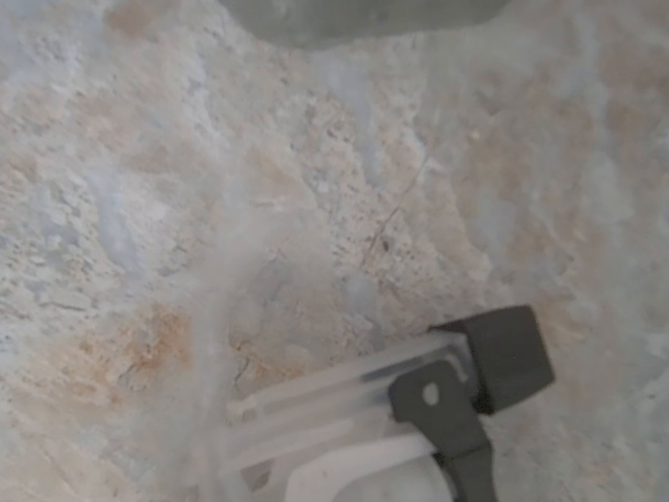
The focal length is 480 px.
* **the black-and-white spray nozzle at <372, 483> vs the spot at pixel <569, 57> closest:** The black-and-white spray nozzle at <372, 483>.
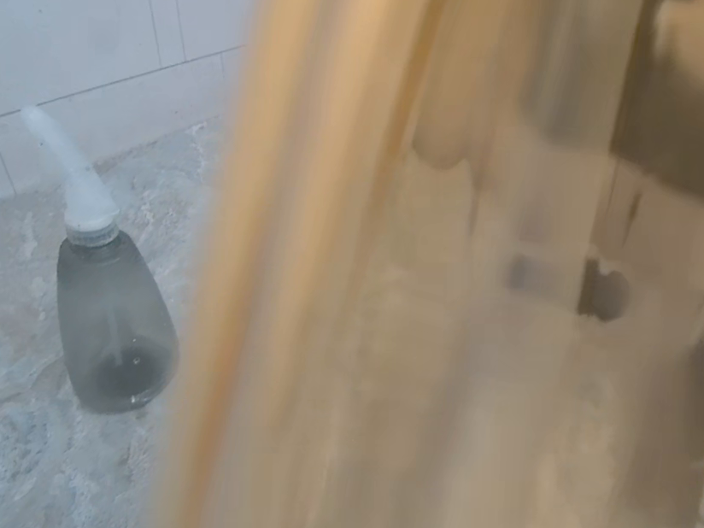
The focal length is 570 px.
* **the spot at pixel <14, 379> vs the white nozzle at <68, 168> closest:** The white nozzle at <68, 168>.
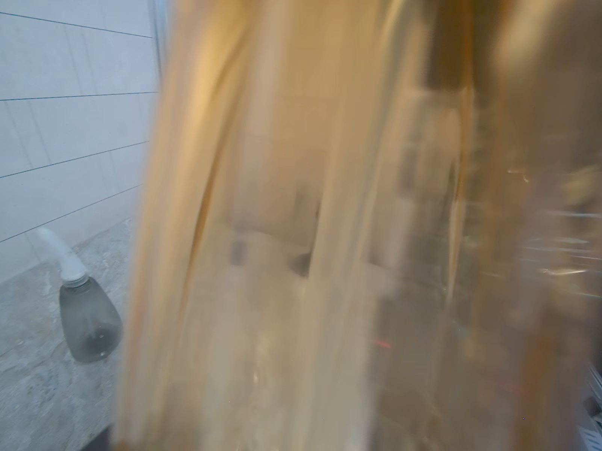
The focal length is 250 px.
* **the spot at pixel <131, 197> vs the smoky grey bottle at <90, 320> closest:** The smoky grey bottle at <90, 320>.
